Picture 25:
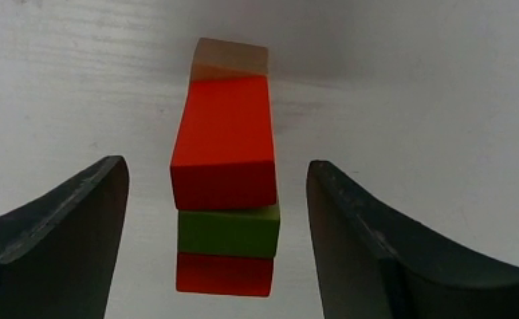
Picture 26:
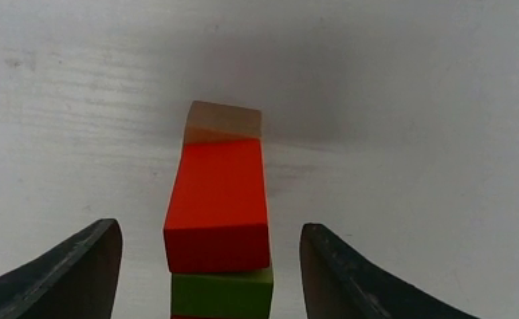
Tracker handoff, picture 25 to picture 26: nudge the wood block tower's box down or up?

down

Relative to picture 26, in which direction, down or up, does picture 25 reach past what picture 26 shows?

down

